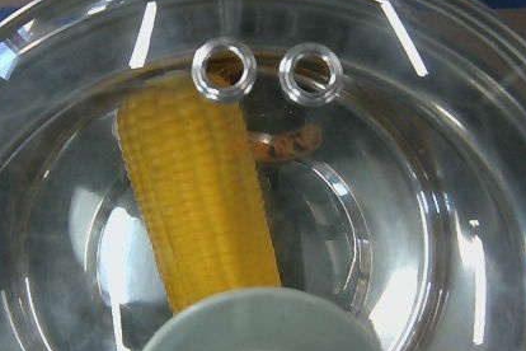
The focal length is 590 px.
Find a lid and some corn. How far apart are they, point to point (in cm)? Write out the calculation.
Lid: pixel (441, 202), depth ≈ 23.8 cm
Corn: pixel (195, 202), depth ≈ 21.6 cm
Gap across the image ≈ 9.9 cm
Depth gap = 23.8 − 21.6 = 2.2 cm
Straight-line distance = √(gap across the image² + depth gap²) = √(9.9² + 2.2²) = 10.1 cm
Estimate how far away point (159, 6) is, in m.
0.168
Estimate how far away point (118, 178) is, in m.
0.261
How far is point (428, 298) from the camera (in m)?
0.255
